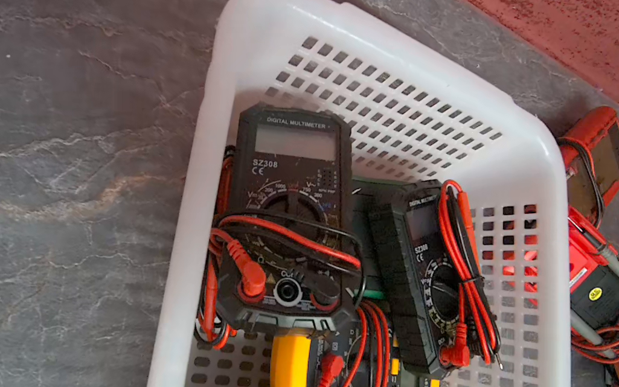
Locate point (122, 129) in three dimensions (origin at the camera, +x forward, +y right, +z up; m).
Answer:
(0.248, -0.119, 0.038)

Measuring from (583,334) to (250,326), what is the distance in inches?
14.17

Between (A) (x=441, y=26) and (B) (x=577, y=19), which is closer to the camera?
(A) (x=441, y=26)

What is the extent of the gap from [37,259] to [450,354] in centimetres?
24.6

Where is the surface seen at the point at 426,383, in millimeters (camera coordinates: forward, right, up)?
(281, 77, -121)

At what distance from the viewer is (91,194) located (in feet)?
0.76

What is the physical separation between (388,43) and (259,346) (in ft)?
0.63

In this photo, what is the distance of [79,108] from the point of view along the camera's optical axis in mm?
236

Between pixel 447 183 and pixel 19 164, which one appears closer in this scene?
pixel 19 164

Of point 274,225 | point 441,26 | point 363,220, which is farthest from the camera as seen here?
point 441,26

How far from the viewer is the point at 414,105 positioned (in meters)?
0.27

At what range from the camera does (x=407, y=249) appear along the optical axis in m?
0.26

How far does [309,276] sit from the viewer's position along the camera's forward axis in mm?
189

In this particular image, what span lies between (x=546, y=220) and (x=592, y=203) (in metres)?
0.21

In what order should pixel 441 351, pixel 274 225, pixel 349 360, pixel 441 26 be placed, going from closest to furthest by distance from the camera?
pixel 274 225, pixel 349 360, pixel 441 351, pixel 441 26

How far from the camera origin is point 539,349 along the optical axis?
27.2 cm

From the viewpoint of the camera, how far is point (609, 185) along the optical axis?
0.49 metres

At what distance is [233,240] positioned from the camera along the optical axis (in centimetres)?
18.8

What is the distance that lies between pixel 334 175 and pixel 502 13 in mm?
406

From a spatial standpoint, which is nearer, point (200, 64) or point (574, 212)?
point (200, 64)

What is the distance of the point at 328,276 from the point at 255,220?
4.2cm

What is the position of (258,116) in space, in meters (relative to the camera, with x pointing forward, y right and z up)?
(0.226, -0.030, 0.039)

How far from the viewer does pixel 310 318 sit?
0.18 metres
